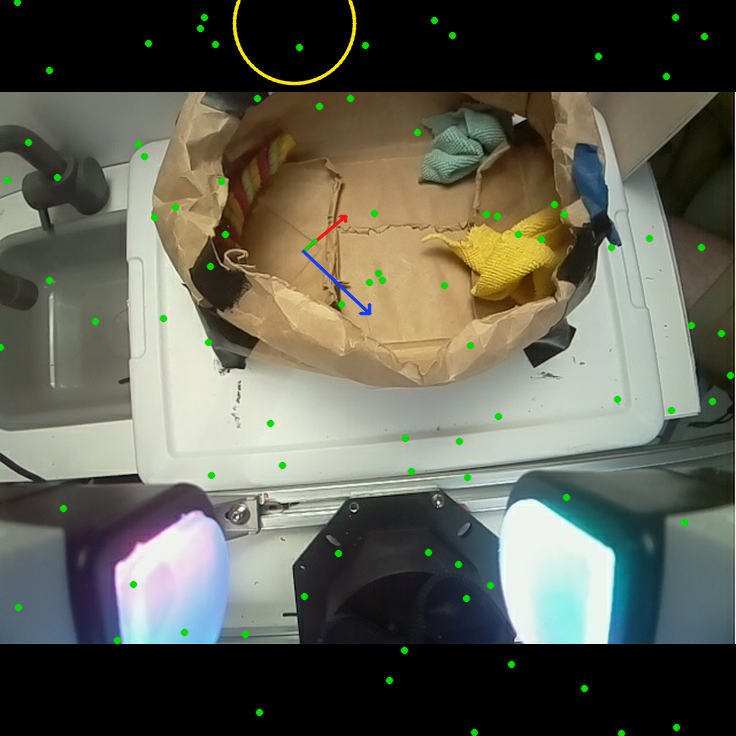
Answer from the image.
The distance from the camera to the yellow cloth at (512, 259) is 23.1 cm.
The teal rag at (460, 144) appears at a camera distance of 26.9 cm.
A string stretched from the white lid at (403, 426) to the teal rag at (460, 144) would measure 21.1 cm.
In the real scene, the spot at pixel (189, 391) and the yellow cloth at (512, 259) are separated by 24.2 cm, point to point.
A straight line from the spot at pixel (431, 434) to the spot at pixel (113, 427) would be 24.4 cm long.
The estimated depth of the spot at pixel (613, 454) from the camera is 27.3 cm.
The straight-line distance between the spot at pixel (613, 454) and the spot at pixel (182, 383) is 32.8 cm.
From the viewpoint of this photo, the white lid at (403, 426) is 27.7 cm away.
